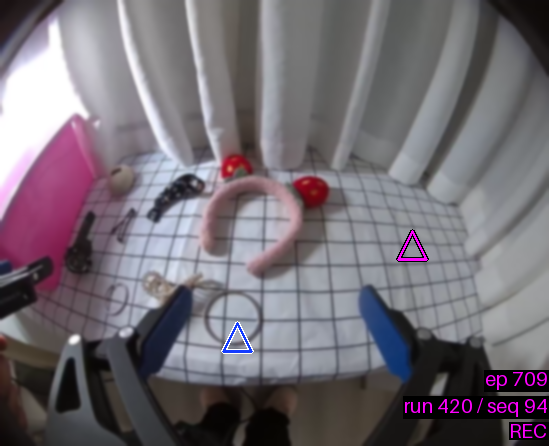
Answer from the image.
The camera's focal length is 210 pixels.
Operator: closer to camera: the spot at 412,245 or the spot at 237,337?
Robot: The spot at 237,337
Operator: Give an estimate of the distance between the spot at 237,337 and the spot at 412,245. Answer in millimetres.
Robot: 321 millimetres
